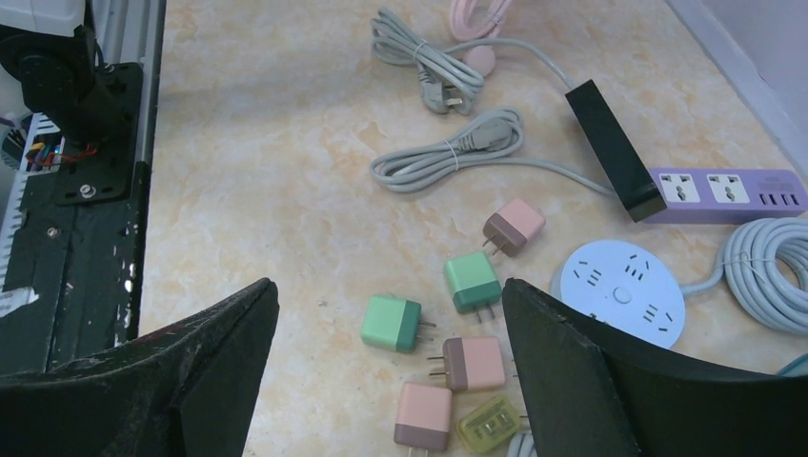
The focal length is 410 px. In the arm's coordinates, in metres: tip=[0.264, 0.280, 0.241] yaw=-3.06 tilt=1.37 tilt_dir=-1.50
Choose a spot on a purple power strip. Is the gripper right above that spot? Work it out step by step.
Purple power strip: at (714, 195)
Going straight down, the gripper lands at: (385, 385)
Offset right in the picture ≈ 0.320 m
Offset up in the picture ≈ 0.170 m
Picture right, in the arm's axes = (cos(yaw), sin(yaw)) = (cos(-3.06), sin(-3.06)) = (-0.997, -0.082)
Picture up, in the arm's axes = (-sin(yaw), cos(yaw)) = (0.082, -0.997)
Move = offset right × picture right + offset up × picture up = 0.320 × (-0.997, -0.082) + 0.170 × (0.082, -0.997) = (-0.305, -0.196) m
Goal = tip + move = (0.264, 0.280) + (-0.305, -0.196) = (-0.041, 0.084) m
Distance to move = √((-0.305)² + (-0.196)²) = 0.363 m
Lined up (within 0.02 m)? 0.363 ≥ 0.02, so no
